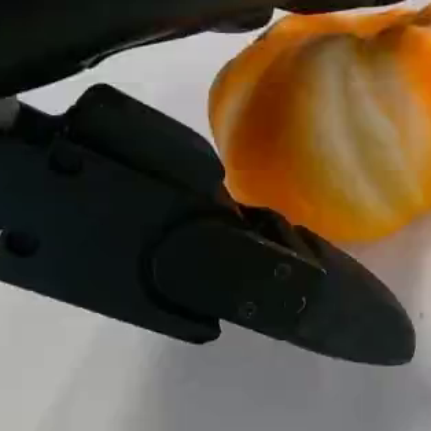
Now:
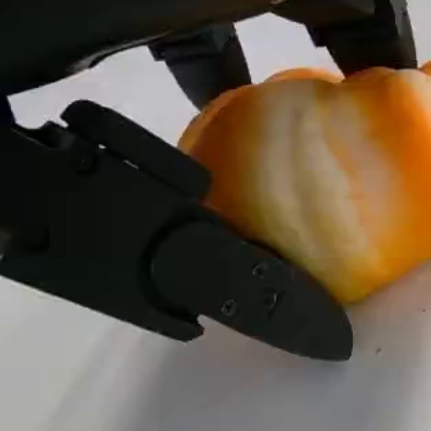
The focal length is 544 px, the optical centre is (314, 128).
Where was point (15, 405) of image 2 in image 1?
[67, 360]
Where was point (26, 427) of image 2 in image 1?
[83, 380]
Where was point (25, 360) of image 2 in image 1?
[66, 317]
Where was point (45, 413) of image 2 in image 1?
[99, 368]
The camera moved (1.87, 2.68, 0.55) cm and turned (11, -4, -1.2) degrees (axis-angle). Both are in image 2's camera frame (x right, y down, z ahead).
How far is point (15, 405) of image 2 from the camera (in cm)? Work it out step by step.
Match in image 1: (67, 360)
Lens distortion: too large to triangulate
Depth by eye: about 16.9 cm
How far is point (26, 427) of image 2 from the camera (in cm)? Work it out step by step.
Match in image 1: (83, 380)
Lens distortion: too large to triangulate
Depth by eye: about 16.0 cm
